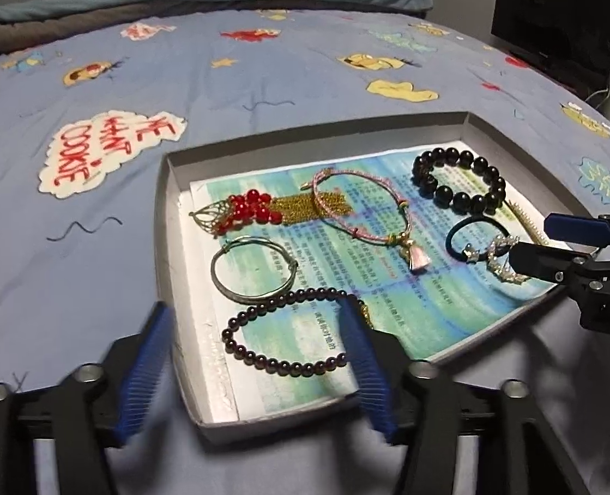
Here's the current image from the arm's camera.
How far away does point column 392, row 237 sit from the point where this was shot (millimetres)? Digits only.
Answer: 212
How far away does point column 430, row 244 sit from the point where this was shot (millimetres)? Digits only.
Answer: 216
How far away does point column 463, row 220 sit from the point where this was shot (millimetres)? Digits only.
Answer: 233
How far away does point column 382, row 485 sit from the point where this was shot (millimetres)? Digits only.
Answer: 115
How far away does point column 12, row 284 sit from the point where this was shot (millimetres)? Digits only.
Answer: 159
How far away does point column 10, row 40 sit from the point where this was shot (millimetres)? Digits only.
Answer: 569
